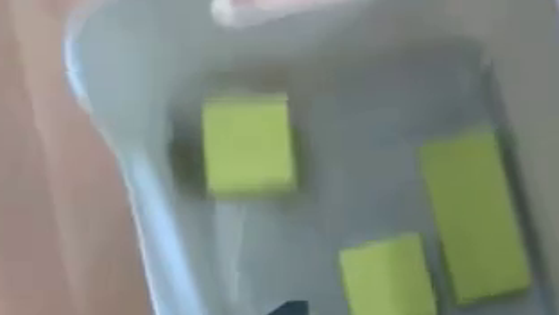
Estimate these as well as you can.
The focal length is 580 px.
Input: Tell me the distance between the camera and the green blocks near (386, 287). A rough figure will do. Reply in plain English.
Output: By my estimate, the green blocks near (386, 287) are 20 centimeters from the camera.
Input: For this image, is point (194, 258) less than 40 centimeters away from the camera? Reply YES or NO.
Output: YES
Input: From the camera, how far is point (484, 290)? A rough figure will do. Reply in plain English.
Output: Along the camera's viewing axis, point (484, 290) is 20 centimeters out.
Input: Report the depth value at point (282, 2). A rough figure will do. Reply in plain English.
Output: Along the camera's viewing axis, point (282, 2) is 20 centimeters out.
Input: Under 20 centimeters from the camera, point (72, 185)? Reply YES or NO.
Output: NO
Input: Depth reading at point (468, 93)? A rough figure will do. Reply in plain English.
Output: The z-distance from the camera to point (468, 93) is 23 centimeters.
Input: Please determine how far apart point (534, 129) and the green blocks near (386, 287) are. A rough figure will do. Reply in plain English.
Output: Measured point to point, point (534, 129) and the green blocks near (386, 287) are 8 centimeters apart.
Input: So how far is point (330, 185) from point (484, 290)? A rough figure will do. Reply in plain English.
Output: A string stretched from point (330, 185) to point (484, 290) would measure 7 centimeters.
